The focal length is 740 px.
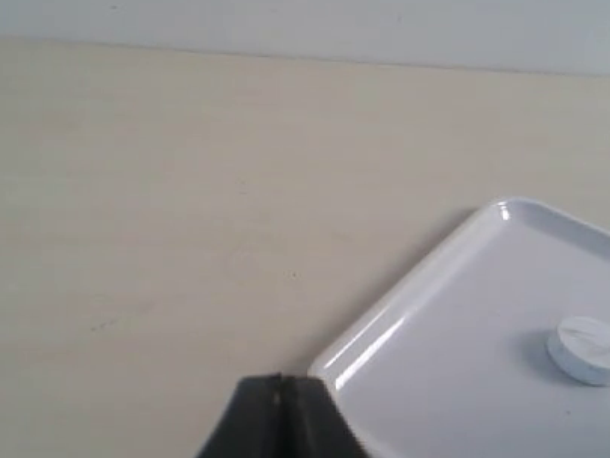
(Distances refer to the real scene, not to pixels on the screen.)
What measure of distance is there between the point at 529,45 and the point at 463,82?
8.5 cm

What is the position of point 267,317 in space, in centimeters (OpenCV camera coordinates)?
(-2.0, 4.8, 39.9)

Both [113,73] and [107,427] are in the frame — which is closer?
[107,427]

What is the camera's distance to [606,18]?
0.718m

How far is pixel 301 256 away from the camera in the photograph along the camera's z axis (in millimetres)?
446

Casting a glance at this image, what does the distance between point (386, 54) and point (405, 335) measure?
0.378 m

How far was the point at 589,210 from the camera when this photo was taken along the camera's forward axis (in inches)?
21.12

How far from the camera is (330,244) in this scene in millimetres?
460

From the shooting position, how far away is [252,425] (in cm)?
9.7

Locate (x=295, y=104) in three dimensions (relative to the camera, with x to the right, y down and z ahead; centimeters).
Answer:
(-0.8, -10.2, 61.1)

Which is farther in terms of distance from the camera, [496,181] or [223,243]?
[496,181]

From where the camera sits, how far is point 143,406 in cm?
33.9

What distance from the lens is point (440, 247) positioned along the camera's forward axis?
1.506 ft

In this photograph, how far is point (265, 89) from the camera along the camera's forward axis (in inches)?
24.69

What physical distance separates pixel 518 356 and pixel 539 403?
0.032 meters

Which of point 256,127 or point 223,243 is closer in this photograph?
point 223,243

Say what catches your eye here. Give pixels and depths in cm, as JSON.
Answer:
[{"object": "cap", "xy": [592, 350], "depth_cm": 39.3}, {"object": "tray", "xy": [434, 285], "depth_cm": 43.7}]

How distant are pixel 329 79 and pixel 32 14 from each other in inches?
10.25
